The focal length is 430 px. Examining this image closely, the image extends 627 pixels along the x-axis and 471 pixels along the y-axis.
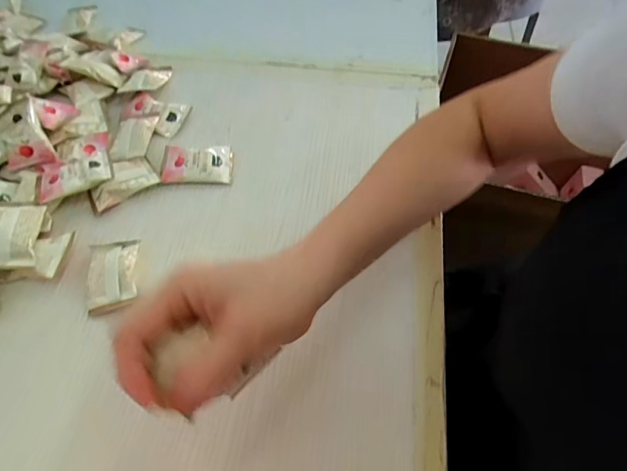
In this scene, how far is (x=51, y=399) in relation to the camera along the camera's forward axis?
34.8 centimetres

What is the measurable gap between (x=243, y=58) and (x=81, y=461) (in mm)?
437

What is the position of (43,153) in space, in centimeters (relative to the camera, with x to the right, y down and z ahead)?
(-25.8, -7.9, 41.3)

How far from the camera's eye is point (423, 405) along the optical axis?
31.0 cm

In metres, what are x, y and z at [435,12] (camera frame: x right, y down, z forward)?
(0.315, -0.576, 1.102)

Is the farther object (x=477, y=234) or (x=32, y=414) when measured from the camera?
(x=477, y=234)

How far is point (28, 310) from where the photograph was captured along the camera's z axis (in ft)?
1.213

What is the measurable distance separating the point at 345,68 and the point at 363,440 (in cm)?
39.9

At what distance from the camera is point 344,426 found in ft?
0.991

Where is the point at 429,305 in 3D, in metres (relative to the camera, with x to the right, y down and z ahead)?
(0.095, 0.057, 0.350)

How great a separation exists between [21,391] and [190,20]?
137.8 centimetres

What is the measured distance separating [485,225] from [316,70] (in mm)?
321

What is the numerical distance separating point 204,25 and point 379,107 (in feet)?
4.010

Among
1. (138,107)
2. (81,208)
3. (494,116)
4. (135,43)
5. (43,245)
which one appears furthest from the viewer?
(135,43)

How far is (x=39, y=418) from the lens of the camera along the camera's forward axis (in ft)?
1.119

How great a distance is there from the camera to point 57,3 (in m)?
1.240

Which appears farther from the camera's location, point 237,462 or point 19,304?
point 19,304

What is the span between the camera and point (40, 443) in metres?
0.332

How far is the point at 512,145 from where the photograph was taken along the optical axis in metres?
0.327

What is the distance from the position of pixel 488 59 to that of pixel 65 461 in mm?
857

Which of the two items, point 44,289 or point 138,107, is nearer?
point 44,289

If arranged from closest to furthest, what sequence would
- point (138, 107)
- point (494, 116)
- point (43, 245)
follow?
point (494, 116) → point (43, 245) → point (138, 107)

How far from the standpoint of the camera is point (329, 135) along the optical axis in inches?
17.79
